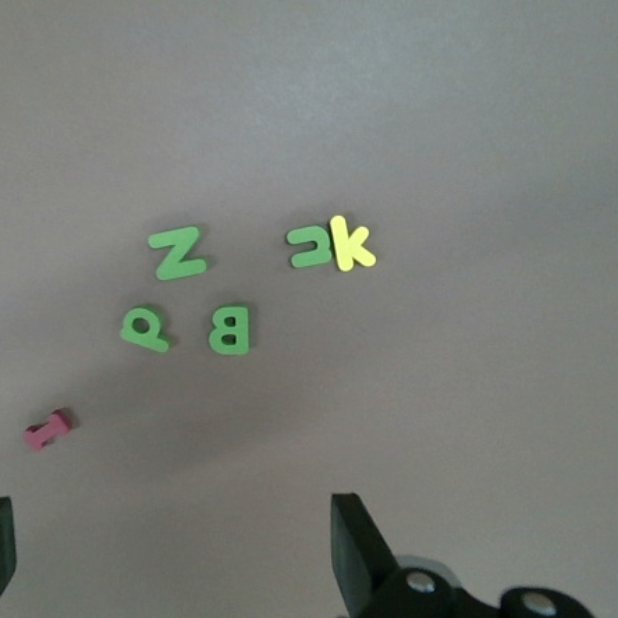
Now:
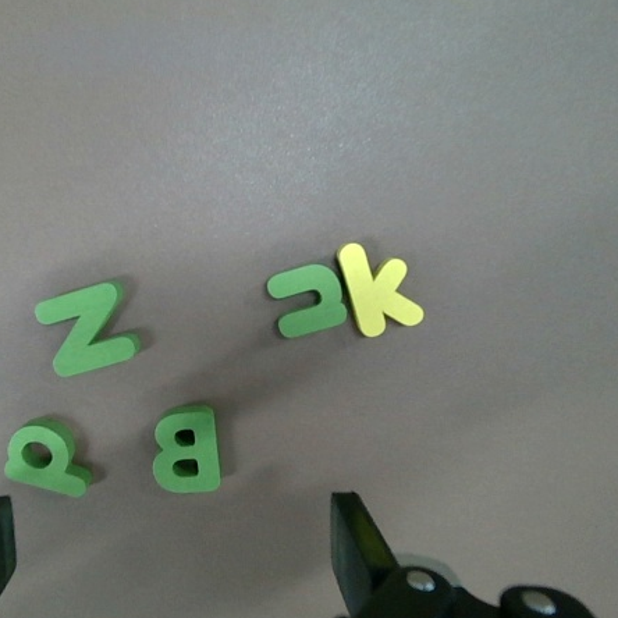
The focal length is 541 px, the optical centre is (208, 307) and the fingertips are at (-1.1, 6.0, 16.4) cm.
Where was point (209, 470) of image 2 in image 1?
[242, 342]
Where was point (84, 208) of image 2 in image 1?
[181, 179]
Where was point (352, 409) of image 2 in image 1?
[330, 314]
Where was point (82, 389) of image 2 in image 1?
[171, 288]
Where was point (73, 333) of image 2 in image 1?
[169, 255]
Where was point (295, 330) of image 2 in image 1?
[301, 263]
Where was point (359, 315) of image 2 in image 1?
[339, 257]
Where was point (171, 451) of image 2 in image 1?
[221, 329]
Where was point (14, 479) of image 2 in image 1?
[125, 339]
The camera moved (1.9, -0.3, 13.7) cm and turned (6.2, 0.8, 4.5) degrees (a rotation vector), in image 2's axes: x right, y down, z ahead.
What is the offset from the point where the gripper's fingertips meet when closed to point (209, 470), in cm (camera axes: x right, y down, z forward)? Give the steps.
Same point in image 1: (242, 342)
Lens distortion: small
Corrected for the turn = (242, 342) rotated by (-6.2, -0.8, -4.5) degrees = (240, 399)
Disparity in y = 399 - 470 = -71 px
Pixels from centre = 399 - 307 = 92 px
Depth = (focal length * move down - pixels from centre * move ahead) / disparity = (541 * (-0.3) - 92 * 13.7) / (-71) = (-162.3 - 1260.4) / (-71) = -1422.7 / (-71) = 20.0 cm
Right of the camera = (x - centre x) * depth / focal length = (209 - 208) * 20.0 / 541 = 0.0 cm
Down from the camera = (y - centre y) * depth / focal length = (470 - 307) * 20.0 / 541 = 6.0 cm
From the fingertips = (right, down, depth) - fingertips = (0.0, 6.0, 20.0) - (-1.1, 6.0, 16.4) = (1.1, 0.0, 3.6) cm
Between the fingers? no
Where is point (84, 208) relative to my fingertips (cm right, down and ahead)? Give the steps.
Same point in image 1: (181, 179)
Lens distortion: small
Corrected for the turn = (181, 179) rotated by (-6.2, -0.8, -4.5) degrees = (167, 242)
Disparity in x = 167 - 84 = 83 px
Pixels from centre = 167 - 208 = -41 px
Depth = (focal length * move right - pixels from centre * move ahead) / disparity = (541 * 1.9 - (-41) * 13.7) / 83 = (1027.9 - (-561.7)) / 83 = 1589.6 / 83 = 19.2 cm
Right of the camera = (x - centre x) * depth / focal length = (84 - 208) * 19.2 / 541 = -4.4 cm
Down from the camera = (y - centre y) * depth / focal length = (208 - 307) * 19.2 / 541 = -3.5 cm
From the fingertips = (right, down, depth) - fingertips = (-4.4, -3.5, 19.2) - (-1.1, 6.0, 16.4) = (-3.3, -9.5, 2.8) cm
Between the fingers? no
